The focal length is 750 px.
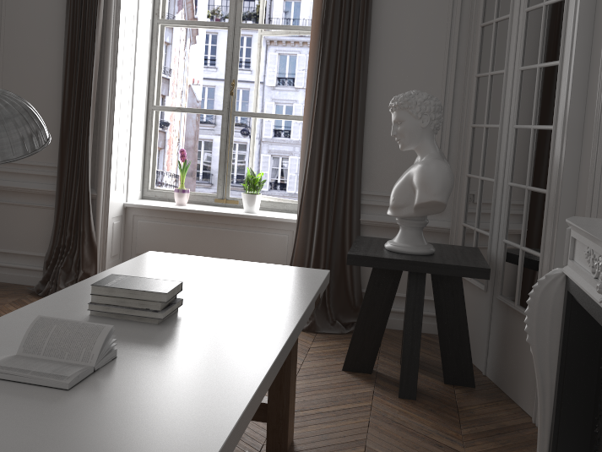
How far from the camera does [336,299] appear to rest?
541 centimetres

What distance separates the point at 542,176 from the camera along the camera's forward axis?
398cm

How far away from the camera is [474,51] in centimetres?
504

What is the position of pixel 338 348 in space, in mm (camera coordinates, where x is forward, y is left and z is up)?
(4927, -244, -791)

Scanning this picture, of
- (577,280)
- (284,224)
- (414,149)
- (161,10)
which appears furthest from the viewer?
(161,10)

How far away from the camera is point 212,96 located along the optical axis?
9.06m

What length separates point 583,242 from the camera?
263cm

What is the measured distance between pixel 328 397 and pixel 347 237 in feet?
5.23

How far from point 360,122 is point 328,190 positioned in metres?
0.54

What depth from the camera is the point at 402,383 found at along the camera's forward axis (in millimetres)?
4118

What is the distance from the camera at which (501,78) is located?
459 cm

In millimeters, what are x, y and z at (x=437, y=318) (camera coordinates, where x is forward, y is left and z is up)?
(4369, -783, -525)

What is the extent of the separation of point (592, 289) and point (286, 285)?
1.21 metres

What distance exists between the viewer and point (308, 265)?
5.39 metres

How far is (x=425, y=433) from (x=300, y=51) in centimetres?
613

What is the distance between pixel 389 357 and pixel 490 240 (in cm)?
97

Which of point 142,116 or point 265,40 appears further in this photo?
point 265,40

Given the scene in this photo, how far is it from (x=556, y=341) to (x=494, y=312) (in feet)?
5.39

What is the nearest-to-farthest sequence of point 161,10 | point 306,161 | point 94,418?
1. point 94,418
2. point 306,161
3. point 161,10

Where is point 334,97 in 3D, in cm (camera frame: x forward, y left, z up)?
(531, -24, 92)

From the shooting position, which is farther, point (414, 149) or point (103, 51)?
point (103, 51)

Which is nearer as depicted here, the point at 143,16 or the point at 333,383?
the point at 333,383

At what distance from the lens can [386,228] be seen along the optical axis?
17.9 feet
